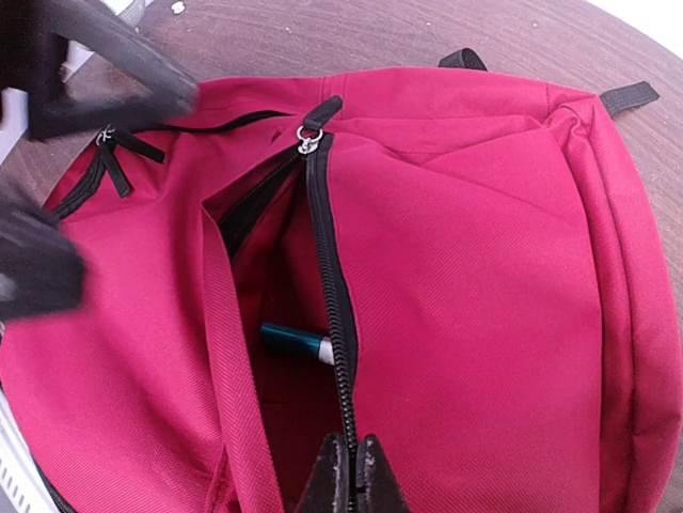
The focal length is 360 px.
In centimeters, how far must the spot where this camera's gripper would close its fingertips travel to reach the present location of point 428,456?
4.8

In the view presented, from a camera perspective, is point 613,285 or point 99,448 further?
point 613,285

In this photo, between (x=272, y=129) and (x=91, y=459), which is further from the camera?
(x=272, y=129)

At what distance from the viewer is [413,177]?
16.8cm

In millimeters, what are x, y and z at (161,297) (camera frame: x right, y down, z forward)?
(-96, 23, 171)

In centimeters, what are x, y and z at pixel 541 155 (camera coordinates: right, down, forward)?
(10.9, -5.5, 17.8)

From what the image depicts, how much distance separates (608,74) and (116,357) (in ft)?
1.547

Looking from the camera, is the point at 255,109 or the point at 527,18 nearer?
the point at 255,109

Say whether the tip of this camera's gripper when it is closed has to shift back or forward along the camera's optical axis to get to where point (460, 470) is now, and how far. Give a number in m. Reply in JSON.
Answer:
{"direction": "forward", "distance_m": 0.027}

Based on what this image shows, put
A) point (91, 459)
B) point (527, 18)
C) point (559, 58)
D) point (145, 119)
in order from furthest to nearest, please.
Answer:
point (527, 18) > point (559, 58) > point (91, 459) > point (145, 119)

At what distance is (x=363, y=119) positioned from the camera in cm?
23.7

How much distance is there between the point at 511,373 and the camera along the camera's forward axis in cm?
13.4

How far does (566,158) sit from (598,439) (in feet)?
0.512

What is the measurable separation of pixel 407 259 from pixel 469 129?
118 mm

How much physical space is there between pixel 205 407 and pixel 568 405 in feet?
0.544

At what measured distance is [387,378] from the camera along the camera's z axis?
0.446ft

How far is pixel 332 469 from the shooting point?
72mm

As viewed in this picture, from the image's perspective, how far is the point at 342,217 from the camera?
165 mm

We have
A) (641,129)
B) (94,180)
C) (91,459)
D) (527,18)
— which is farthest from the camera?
(527,18)

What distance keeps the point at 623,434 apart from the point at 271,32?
1.432ft

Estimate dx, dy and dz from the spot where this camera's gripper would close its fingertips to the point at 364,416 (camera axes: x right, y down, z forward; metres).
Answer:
(0.005, 0.007, 0.037)

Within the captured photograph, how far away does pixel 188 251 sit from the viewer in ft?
0.619

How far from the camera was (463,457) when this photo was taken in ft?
0.398

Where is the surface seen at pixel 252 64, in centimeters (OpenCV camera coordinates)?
(-9.0, -18.0, 30.5)

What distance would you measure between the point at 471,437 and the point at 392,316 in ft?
0.196

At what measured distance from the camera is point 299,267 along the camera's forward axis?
0.573 feet

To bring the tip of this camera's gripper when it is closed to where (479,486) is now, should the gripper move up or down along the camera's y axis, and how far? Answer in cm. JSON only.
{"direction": "down", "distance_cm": 3.6}
